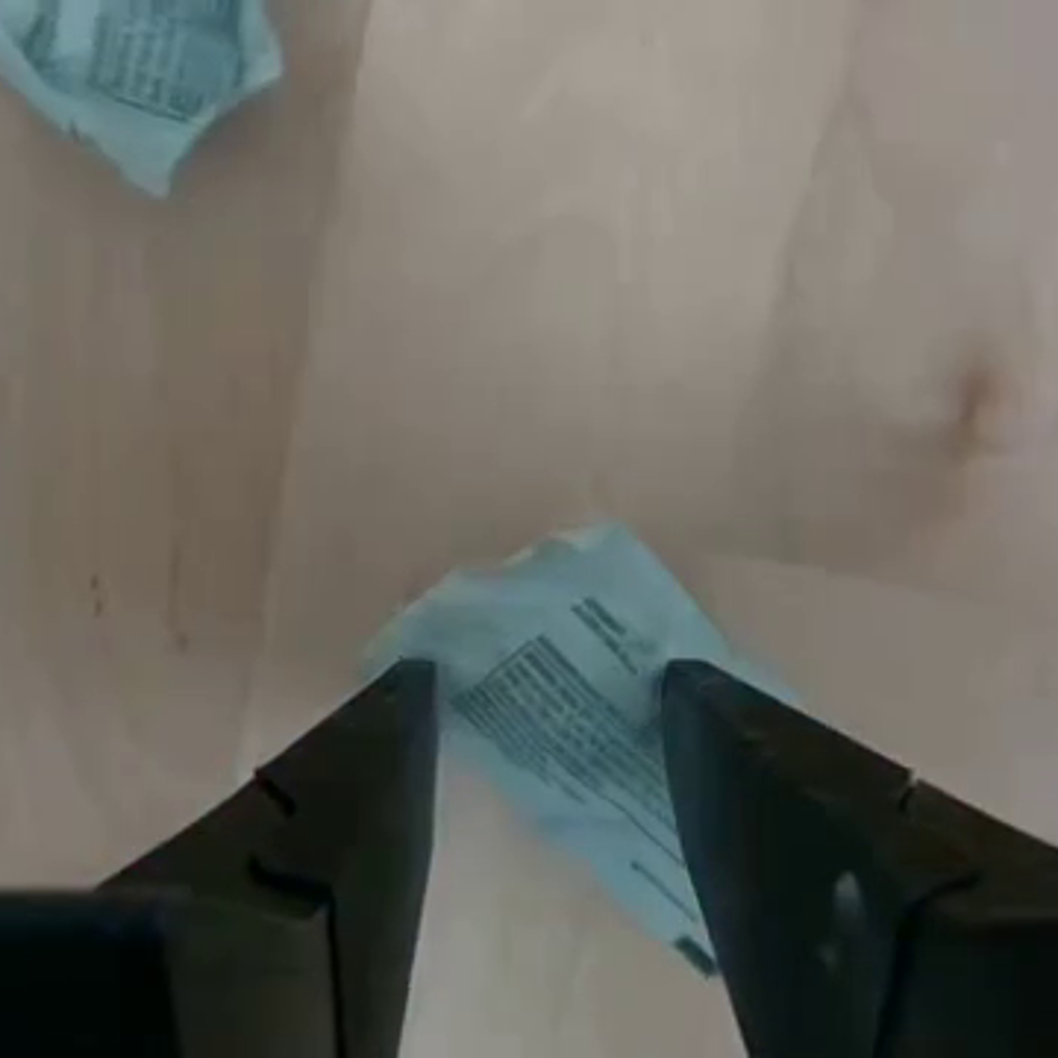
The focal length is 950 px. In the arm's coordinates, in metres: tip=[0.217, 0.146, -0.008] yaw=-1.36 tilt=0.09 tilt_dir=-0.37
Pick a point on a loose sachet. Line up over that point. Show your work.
Loose sachet: at (583, 706)
Where the gripper would land: (547, 696)
Offset right in the image ~ 0.004 m
Offset up in the image ~ -0.002 m
Image right, in the arm's axes = (cos(yaw), sin(yaw)) = (cos(-1.36), sin(-1.36)) = (0.209, -0.978)
Image up, in the arm's axes = (-sin(yaw), cos(yaw)) = (0.978, 0.209)
Move = offset right * image right + offset up * image up = 0.004 * (0.209, -0.978) + (-0.002) * (0.978, 0.209) = (-0.001, -0.004) m
Goal = tip + move = (0.217, 0.146) + (-0.001, -0.004) = (0.216, 0.142) m
Length of the move = sqrt((-0.001)**2 + (-0.004)**2) = 0.004 m
Lined up before moving (within 0.02 m)? 0.004 < 0.02, so yes
